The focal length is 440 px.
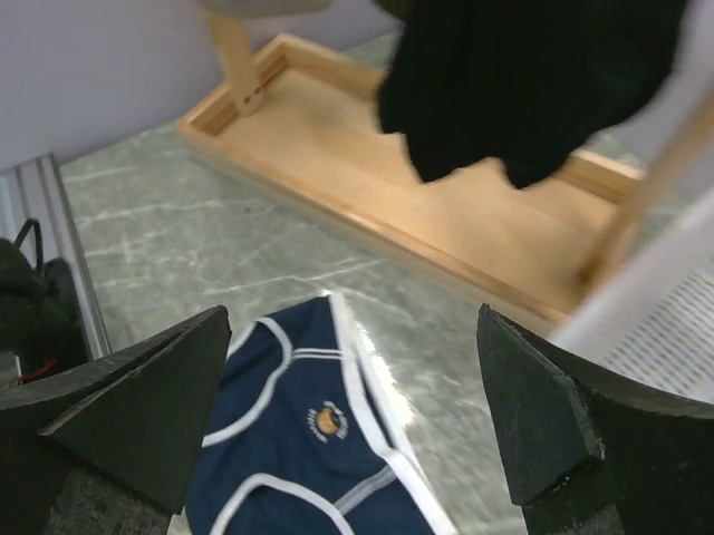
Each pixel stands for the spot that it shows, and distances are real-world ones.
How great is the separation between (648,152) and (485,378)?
1.930 feet

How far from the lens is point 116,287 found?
0.53 m

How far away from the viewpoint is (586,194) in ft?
1.84

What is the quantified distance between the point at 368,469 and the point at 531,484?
34.9cm

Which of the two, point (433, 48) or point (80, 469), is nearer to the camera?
point (80, 469)

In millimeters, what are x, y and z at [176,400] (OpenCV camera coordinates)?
(-48, 34, 110)

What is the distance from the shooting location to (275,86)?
68.8 cm

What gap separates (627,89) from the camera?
25.2 centimetres

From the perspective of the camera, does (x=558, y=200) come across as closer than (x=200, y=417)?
No

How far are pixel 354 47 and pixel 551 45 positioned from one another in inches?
23.43

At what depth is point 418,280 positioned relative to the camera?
51.8 cm

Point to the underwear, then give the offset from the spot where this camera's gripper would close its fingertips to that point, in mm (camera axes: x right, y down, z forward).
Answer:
[316, 385], offset (-46, 105, 302)

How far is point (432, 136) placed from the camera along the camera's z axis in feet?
1.02

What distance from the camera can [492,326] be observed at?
5.15 inches

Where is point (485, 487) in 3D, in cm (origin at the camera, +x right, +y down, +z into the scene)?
(11.3, 21.0, 40.9)

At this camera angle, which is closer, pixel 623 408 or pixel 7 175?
pixel 623 408

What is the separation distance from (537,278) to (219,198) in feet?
1.37

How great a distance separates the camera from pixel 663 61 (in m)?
0.28
